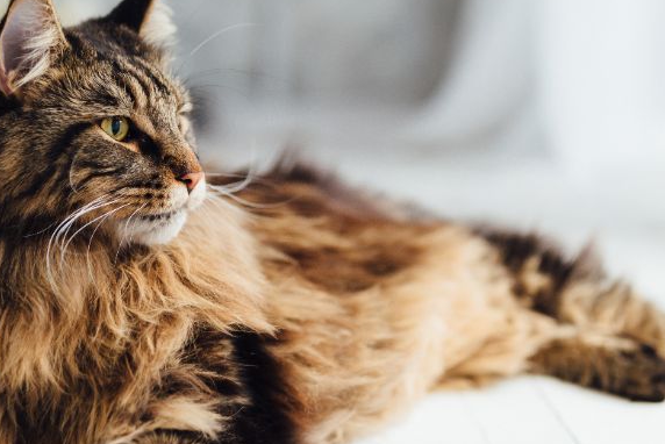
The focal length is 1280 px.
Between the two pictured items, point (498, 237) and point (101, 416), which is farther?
point (498, 237)

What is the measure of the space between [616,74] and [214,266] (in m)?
2.50

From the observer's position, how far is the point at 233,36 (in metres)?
5.12

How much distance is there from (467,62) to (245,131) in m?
0.86

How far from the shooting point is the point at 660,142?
12.0 ft

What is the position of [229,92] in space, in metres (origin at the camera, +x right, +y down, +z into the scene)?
(-0.43, -0.54, 5.29)

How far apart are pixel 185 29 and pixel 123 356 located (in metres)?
3.63

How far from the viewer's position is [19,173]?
1277mm

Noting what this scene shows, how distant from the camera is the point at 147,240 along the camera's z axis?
4.44 ft

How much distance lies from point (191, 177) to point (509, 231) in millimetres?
856

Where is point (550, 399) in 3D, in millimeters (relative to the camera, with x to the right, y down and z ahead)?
(307, 250, 1822)

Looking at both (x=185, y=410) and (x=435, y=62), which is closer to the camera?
(x=185, y=410)

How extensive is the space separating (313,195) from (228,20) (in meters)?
3.39

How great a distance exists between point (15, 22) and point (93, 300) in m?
0.30

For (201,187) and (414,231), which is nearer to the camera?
(201,187)

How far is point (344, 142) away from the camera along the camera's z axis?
452cm

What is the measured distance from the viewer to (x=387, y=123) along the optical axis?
16.0 ft

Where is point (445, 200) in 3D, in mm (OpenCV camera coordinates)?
(306, -59, 3470)

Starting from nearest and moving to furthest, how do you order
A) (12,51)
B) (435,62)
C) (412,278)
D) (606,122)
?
(12,51) < (412,278) < (606,122) < (435,62)

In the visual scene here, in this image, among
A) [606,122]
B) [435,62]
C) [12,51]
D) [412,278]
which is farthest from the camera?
[435,62]

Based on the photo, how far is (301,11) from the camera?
5.16 metres

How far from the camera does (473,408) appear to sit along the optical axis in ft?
5.85

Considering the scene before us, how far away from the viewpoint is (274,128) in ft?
15.7
